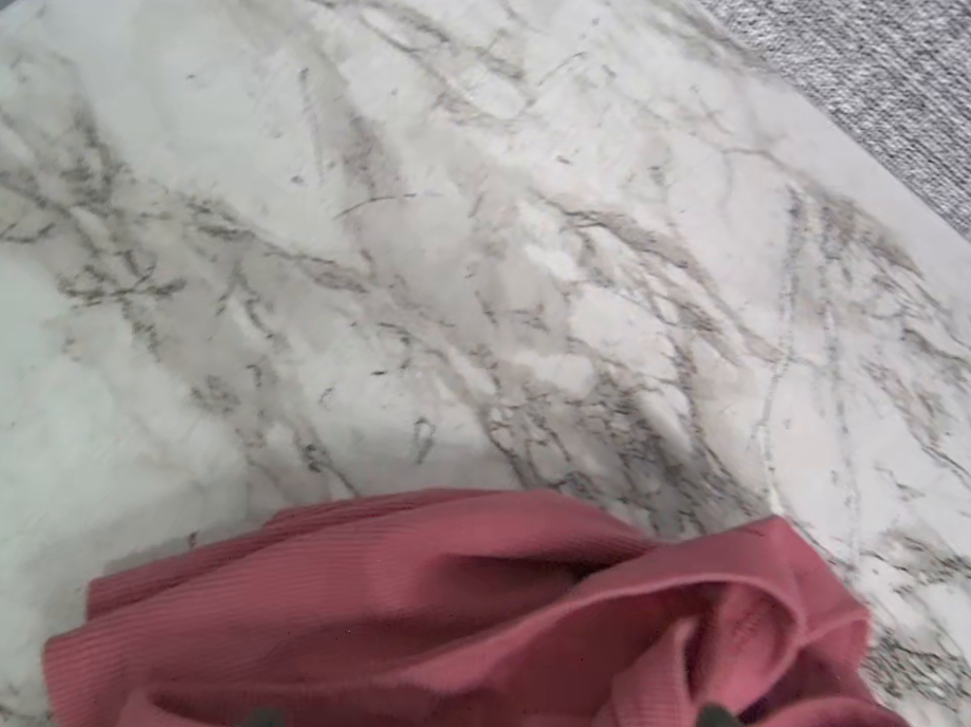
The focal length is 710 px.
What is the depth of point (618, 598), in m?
0.206
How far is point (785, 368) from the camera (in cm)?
36.3
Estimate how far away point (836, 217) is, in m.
0.431
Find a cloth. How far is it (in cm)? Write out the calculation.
Location: (487, 653)
Opposite edges: (60, 725), (907, 725)
Size in the image = 907 - 60 = 847 px
Physical size ≈ 23.6 cm
Depth = focal length × physical size / size in the image = 710 × 23.6 / 847 = 19.8 cm
